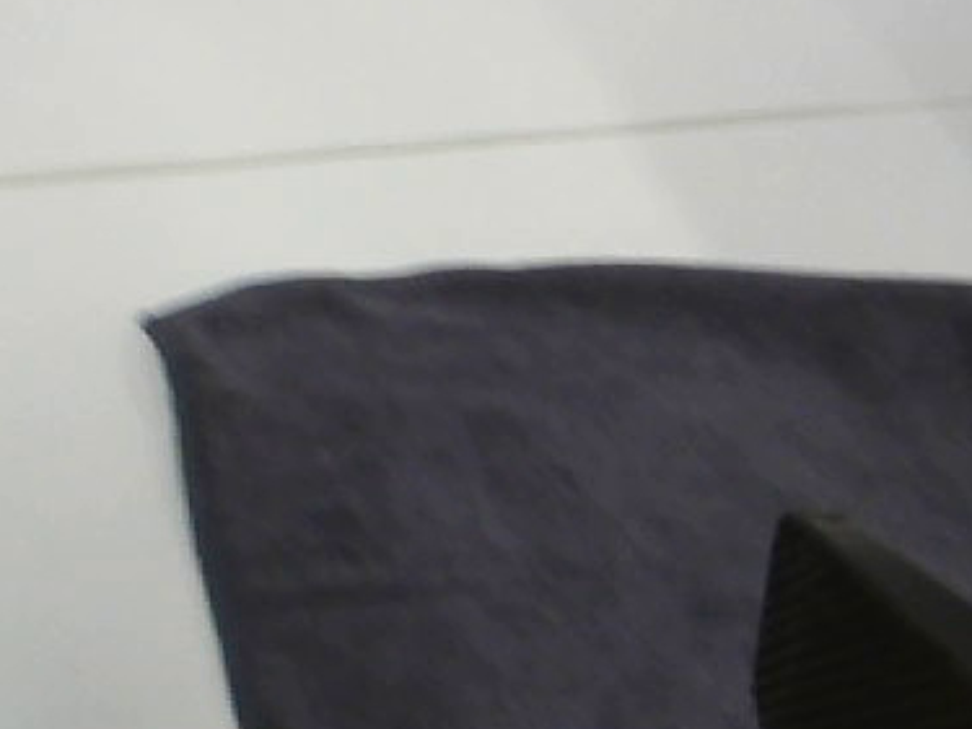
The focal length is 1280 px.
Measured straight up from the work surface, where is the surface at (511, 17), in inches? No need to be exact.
0 inches
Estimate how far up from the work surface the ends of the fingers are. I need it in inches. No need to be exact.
9 inches
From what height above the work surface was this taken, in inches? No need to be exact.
14 inches
